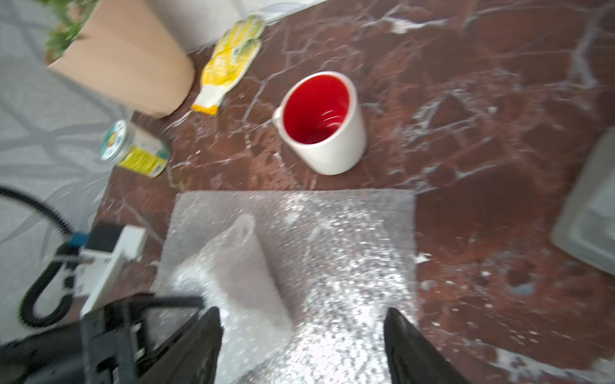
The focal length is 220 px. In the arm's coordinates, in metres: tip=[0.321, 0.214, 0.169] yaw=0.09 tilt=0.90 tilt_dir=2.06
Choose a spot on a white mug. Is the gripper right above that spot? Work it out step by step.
White mug: pixel (317, 119)
Going straight down, the gripper lands at: (367, 293)
Offset right in the image: about -0.038 m
Offset up in the image: about 0.194 m
Image right, in the arm's axes = (cos(yaw), sin(yaw)) = (cos(0.09), sin(0.09)) = (0.996, 0.090)
Image up, in the arm's axes = (-sin(yaw), cos(yaw)) = (-0.090, 0.996)
Move = offset right * image right + offset up * image up = -0.038 * (0.996, 0.090) + 0.194 * (-0.090, 0.996) = (-0.055, 0.190) m
Target = tip + move = (0.321, 0.214) + (-0.055, 0.190) = (0.266, 0.404) m
Length of the move = sqrt((-0.055)^2 + 0.190^2) = 0.198 m
Lined up (within 0.02 m)? 0.198 >= 0.02, so no
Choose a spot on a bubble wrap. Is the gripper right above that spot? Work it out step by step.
Bubble wrap: pixel (336, 239)
Going straight down, the gripper lands at: (367, 293)
Offset right in the image: about -0.030 m
Offset up in the image: about 0.056 m
Image right, in the arm's axes = (cos(yaw), sin(yaw)) = (cos(0.09), sin(0.09)) = (0.996, 0.090)
Image up, in the arm's axes = (-sin(yaw), cos(yaw)) = (-0.090, 0.996)
Move = offset right * image right + offset up * image up = -0.030 * (0.996, 0.090) + 0.056 * (-0.090, 0.996) = (-0.035, 0.053) m
Target = tip + move = (0.321, 0.214) + (-0.035, 0.053) = (0.286, 0.267) m
Length of the move = sqrt((-0.035)^2 + 0.053^2) = 0.064 m
Lined up (within 0.02 m)? 0.064 >= 0.02, so no
